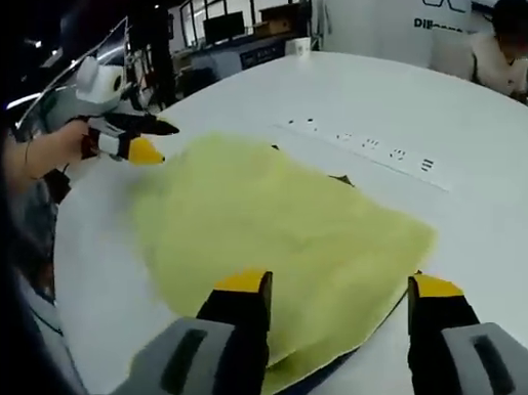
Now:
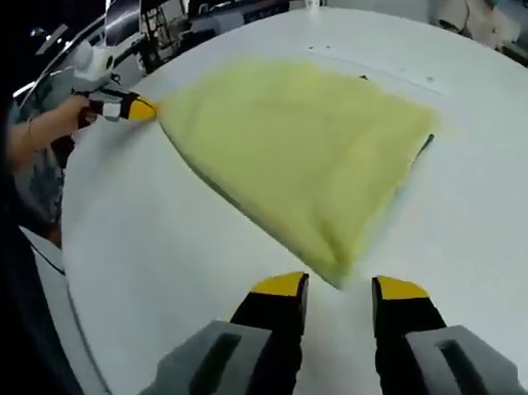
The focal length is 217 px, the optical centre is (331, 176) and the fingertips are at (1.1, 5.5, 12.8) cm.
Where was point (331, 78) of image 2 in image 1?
[308, 179]
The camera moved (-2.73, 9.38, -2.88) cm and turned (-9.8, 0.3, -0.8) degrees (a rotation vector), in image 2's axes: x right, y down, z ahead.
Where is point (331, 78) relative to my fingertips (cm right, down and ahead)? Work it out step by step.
Match in image 1: (308, 179)
Lens distortion: too large to triangulate
Depth ≈ 27.3 cm
Right of the camera ≈ 0.0 cm
Down from the camera ≈ -13.4 cm
From the fingertips = (right, down, depth) − fingertips = (0.0, -13.4, 27.3) − (1.1, 5.5, 12.8) = (-1.1, -18.9, 14.5) cm
Between the fingers? no
